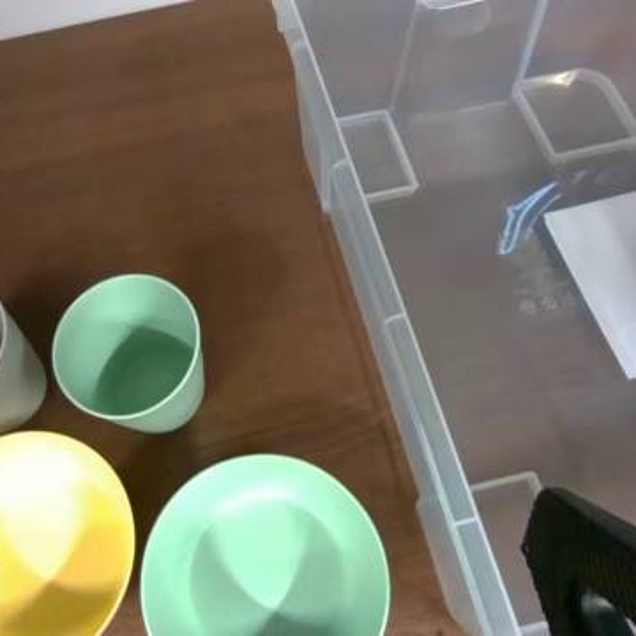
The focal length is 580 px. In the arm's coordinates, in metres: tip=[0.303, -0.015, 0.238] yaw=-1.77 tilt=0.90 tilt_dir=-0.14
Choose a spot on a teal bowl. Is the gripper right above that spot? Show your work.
Teal bowl: at (264, 553)
Spot straight below the gripper: (288, 569)
Error right in the image ~ -0.014 m
Error up in the image ~ 0.007 m
Image right, in the arm's axes = (cos(yaw), sin(yaw)) = (cos(-1.77), sin(-1.77)) = (-0.198, -0.980)
Image up, in the arm's axes = (-sin(yaw), cos(yaw)) = (0.980, -0.198)
Move = error right * image right + error up * image up = -0.014 * (-0.198, -0.980) + 0.007 * (0.980, -0.198) = (0.010, 0.012) m
Goal = tip + move = (0.303, -0.015) + (0.010, 0.012) = (0.313, -0.003) m
Length of the move = sqrt(0.010**2 + 0.012**2) = 0.016 m
Lined up (within 0.02 m)? 0.016 < 0.02, so yes
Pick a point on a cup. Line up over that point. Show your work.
Cup: at (126, 338)
Spot straight below the gripper: (288, 569)
Error right in the image ~ -0.096 m
Error up in the image ~ 0.128 m
Image right, in the arm's axes = (cos(yaw), sin(yaw)) = (cos(-1.77), sin(-1.77)) = (-0.198, -0.980)
Image up, in the arm's axes = (-sin(yaw), cos(yaw)) = (0.980, -0.198)
Move = error right * image right + error up * image up = -0.096 * (-0.198, -0.980) + 0.128 * (0.980, -0.198) = (0.144, 0.069) m
Goal = tip + move = (0.303, -0.015) + (0.144, 0.069) = (0.447, 0.054) m
Length of the move = sqrt(0.144**2 + 0.069**2) = 0.160 m
Lined up already (within 0.02 m)? 0.160 >= 0.02, so no
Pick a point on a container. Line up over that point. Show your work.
Container: at (566, 143)
Spot straight below the gripper: (288, 569)
Error right in the image ~ 0.211 m
Error up in the image ~ 0.289 m
Image right, in the arm's axes = (cos(yaw), sin(yaw)) = (cos(-1.77), sin(-1.77)) = (-0.198, -0.980)
Image up, in the arm's axes = (-sin(yaw), cos(yaw)) = (0.980, -0.198)
Move = error right * image right + error up * image up = 0.211 * (-0.198, -0.980) + 0.289 * (0.980, -0.198) = (0.241, -0.264) m
Goal = tip + move = (0.303, -0.015) + (0.241, -0.264) = (0.544, -0.279) m
Length of the move = sqrt(0.241**2 + (-0.264)**2) = 0.357 m
Lined up already (within 0.02 m)? 0.357 >= 0.02, so no
